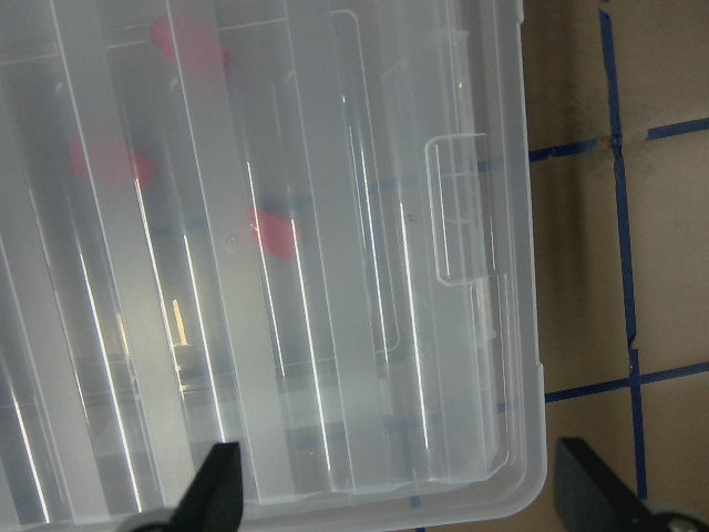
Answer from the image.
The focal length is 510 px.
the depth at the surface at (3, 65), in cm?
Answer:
Roughly 31.3 cm.
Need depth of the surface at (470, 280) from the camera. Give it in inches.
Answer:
Roughly 12.5 in.
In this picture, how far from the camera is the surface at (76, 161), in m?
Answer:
Roughly 0.323 m.
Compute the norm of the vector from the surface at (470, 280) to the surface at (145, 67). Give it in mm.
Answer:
Roughly 238 mm.
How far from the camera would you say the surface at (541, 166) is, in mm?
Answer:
Roughly 471 mm.
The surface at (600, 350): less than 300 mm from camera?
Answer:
Nope.
